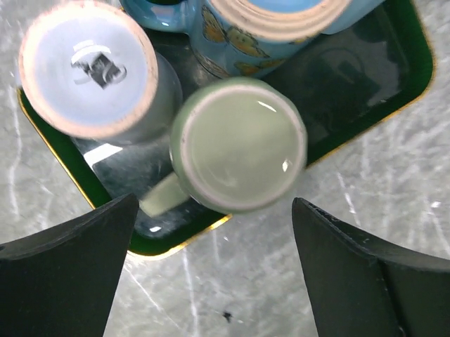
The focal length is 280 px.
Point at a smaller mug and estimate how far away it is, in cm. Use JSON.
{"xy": [238, 135], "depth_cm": 15.6}
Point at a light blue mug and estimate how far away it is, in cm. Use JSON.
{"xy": [241, 38], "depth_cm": 13.7}
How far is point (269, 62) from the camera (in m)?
0.169
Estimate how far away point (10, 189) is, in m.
0.231
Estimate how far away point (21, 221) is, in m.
0.235
